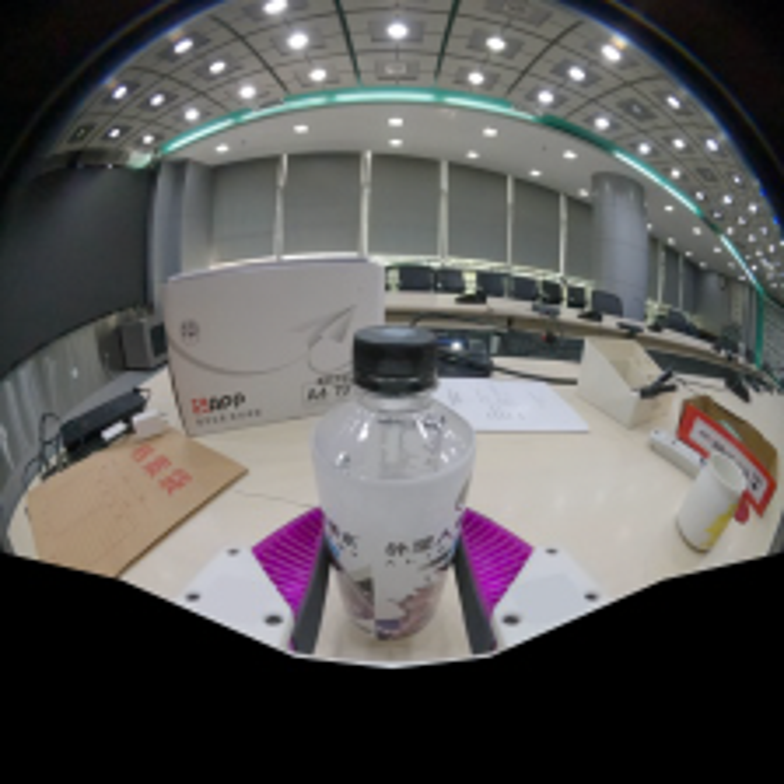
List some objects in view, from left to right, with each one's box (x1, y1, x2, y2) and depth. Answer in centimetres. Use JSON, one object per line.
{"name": "white cardboard box", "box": [164, 256, 385, 434], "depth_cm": 36.7}
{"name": "black office chair", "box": [396, 266, 434, 290], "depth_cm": 439.1}
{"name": "white paper sheet", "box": [434, 378, 588, 434], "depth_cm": 50.0}
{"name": "black office chair", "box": [434, 270, 466, 294], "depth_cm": 468.1}
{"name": "black office chair", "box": [476, 273, 508, 298], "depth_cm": 463.2}
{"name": "black office chair", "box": [511, 276, 539, 301], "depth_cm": 486.9}
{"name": "black office chair", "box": [542, 280, 564, 304], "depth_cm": 518.1}
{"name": "black office chair", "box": [567, 287, 588, 308], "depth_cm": 543.2}
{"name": "white cardboard box", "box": [578, 340, 672, 427], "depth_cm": 45.1}
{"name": "black office chair", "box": [592, 290, 623, 318], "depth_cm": 289.4}

